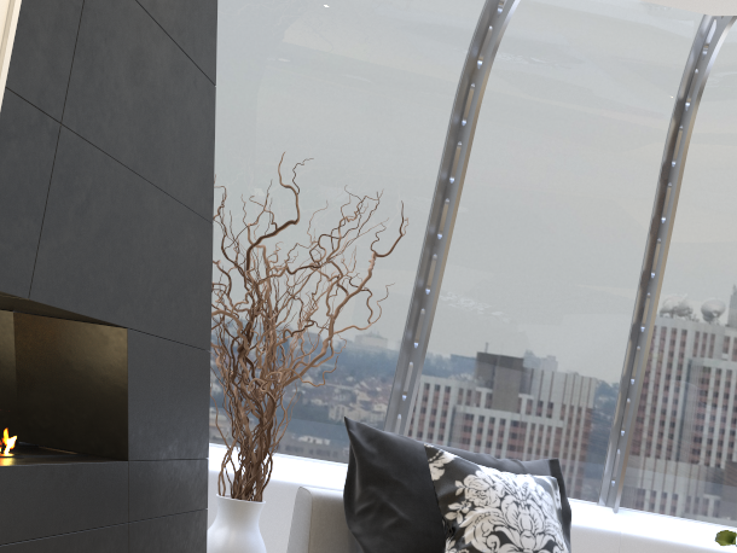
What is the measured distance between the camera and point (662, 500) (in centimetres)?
600

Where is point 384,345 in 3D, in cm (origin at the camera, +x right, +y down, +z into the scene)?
(9, 38, 581)

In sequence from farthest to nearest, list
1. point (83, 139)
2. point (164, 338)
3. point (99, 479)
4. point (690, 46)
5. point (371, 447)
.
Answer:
point (690, 46), point (371, 447), point (164, 338), point (99, 479), point (83, 139)

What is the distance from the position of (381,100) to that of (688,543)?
109 inches

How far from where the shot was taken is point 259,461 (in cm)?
466

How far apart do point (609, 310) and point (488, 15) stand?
5.72 feet

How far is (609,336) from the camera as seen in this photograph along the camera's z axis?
234 inches

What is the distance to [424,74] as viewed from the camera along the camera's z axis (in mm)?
5545

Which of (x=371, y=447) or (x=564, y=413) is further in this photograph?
(x=564, y=413)

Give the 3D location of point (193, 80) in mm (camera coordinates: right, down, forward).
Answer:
(-557, -624, 3428)

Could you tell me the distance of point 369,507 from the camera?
13.4 feet

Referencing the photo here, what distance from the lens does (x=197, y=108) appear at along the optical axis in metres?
3.49

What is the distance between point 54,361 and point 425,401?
2.98 m

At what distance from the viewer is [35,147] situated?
2500 millimetres

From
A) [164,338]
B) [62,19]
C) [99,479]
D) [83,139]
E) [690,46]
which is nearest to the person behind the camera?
[62,19]

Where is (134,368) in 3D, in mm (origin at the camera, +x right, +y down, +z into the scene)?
(-712, 282, 3239)

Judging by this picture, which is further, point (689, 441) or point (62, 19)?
point (689, 441)

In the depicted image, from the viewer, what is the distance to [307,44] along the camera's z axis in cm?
545

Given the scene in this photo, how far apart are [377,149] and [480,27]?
80 centimetres

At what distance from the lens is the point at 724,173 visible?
5694 millimetres

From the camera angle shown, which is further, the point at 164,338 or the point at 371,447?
the point at 371,447

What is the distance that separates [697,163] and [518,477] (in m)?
2.44

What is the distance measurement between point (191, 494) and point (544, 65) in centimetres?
294
